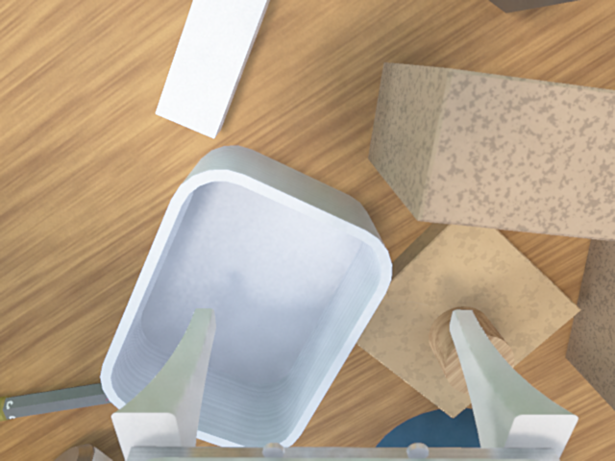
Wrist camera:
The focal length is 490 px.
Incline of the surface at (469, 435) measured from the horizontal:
90 degrees
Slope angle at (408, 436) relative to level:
90 degrees
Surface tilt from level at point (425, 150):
90 degrees
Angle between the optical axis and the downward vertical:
20 degrees
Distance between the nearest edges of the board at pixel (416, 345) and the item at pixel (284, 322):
4 millimetres
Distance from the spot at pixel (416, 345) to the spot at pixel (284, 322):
59 millimetres
